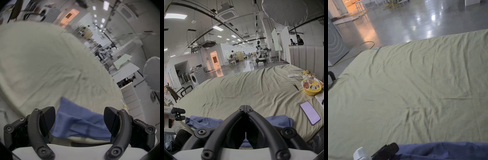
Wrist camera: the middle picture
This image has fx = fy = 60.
Now find how far the shirt @ (x=203, y=120) is from the spot at pixel (x=262, y=115). Report lengths in cm. Number only.
37
In this picture, how far from the camera is the shirt @ (x=203, y=120) (cm)? Number only.
30
the depth at the spot at pixel (x=262, y=115) (cm)? Number only.
31
How far from the camera would you say the spot at pixel (x=279, y=43) is (cm)? Number only.
314
What's the depth of the spot at pixel (x=201, y=80) in this frame (cm)? Number only.
249
Which of the spot at pixel (x=202, y=108) and the spot at pixel (x=254, y=65) is at the greater distance from the camera?
spot at pixel (x=254, y=65)
